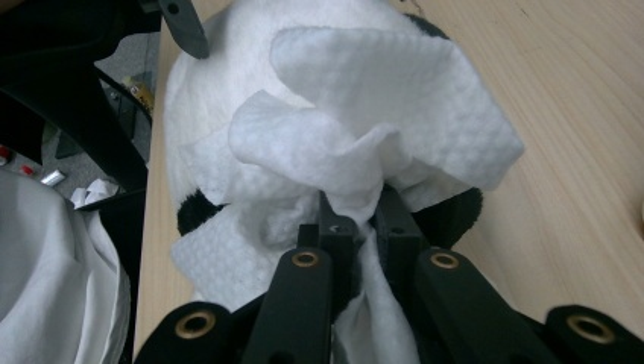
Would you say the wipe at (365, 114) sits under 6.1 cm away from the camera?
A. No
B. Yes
A. No
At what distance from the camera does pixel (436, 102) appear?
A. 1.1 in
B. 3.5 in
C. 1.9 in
B. 3.5 in
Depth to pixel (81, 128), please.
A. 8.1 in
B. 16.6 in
B. 16.6 in
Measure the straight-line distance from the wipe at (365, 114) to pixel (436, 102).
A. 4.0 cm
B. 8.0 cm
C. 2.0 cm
C. 2.0 cm
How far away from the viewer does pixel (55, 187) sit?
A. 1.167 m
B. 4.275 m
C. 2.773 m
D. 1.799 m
A. 1.167 m
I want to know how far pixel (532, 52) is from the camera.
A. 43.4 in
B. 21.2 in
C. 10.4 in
C. 10.4 in
